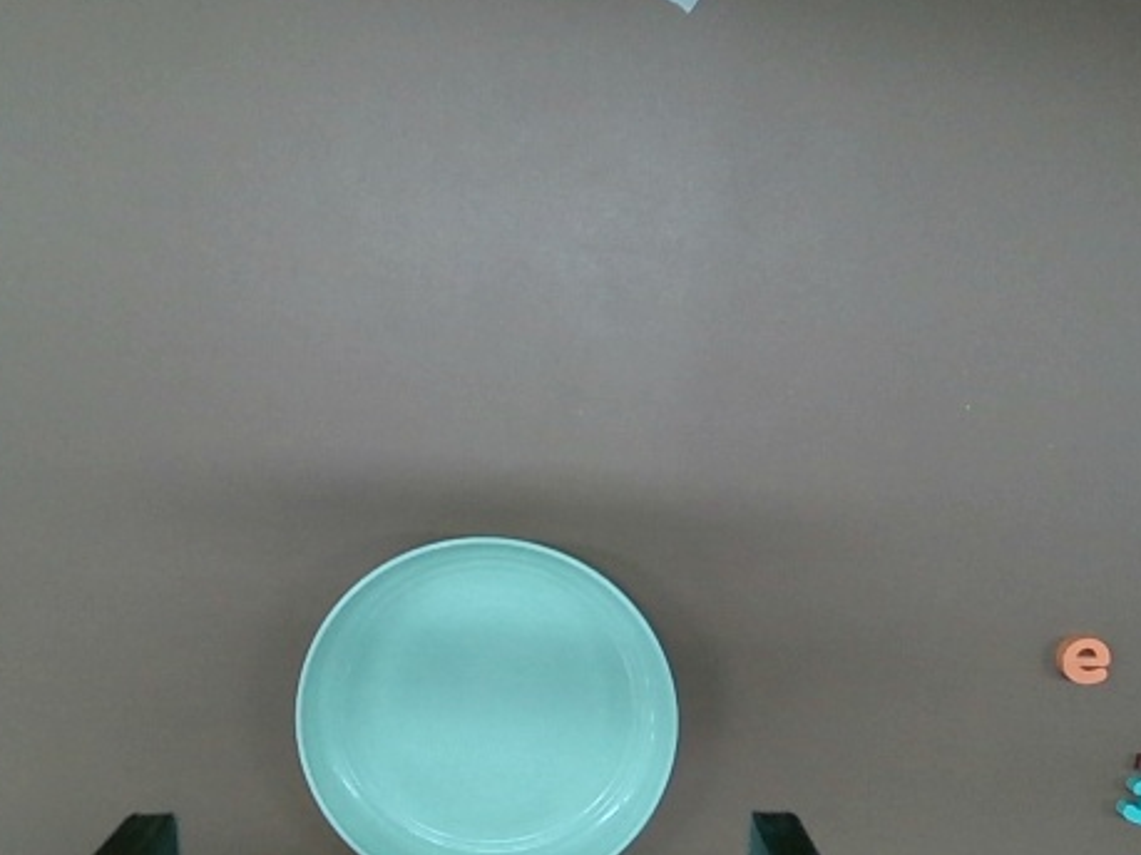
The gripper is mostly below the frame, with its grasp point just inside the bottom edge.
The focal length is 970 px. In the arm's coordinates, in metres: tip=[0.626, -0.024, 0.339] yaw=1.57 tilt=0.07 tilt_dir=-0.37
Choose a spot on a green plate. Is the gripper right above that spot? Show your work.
Green plate: at (488, 714)
Where the gripper would land: (524, 488)
Error right in the image ≈ -0.022 m
Error up in the image ≈ -0.123 m
Image right, in the arm's axes = (cos(yaw), sin(yaw)) = (cos(1.57), sin(1.57)) = (0.001, 1.000)
Image up, in the arm's axes = (-sin(yaw), cos(yaw)) = (-1.000, 0.001)
Move = error right · image right + error up · image up = -0.022 · (0.001, 1.000) + (-0.123) · (-1.000, 0.001) = (0.123, -0.022) m
New position = tip + move = (0.626, -0.024) + (0.123, -0.022) = (0.749, -0.046) m
Length of the move = √(0.123² + (-0.022)²) = 0.125 m
Lined up (within 0.02 m)? 0.125 ≥ 0.02, so no
